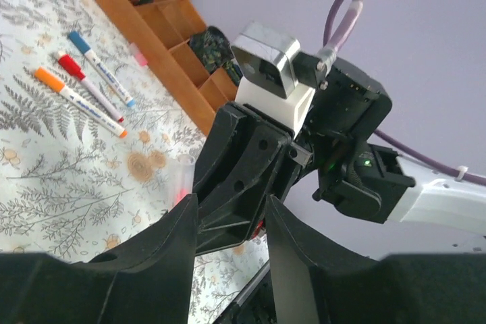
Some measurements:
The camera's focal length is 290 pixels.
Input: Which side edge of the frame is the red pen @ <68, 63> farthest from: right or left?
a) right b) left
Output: a
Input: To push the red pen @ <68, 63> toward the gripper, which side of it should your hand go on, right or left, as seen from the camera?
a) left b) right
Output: a
